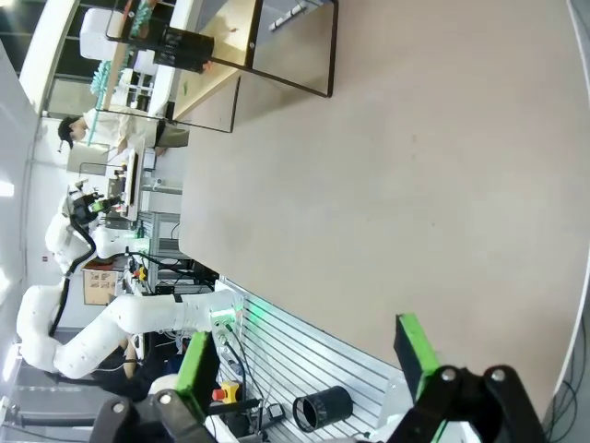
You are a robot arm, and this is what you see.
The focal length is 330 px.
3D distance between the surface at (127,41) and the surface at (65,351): 90 centimetres.
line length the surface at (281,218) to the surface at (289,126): 18 centimetres.
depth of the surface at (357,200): 47 centimetres.
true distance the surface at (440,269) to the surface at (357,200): 16 centimetres.
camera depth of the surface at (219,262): 85 centimetres.
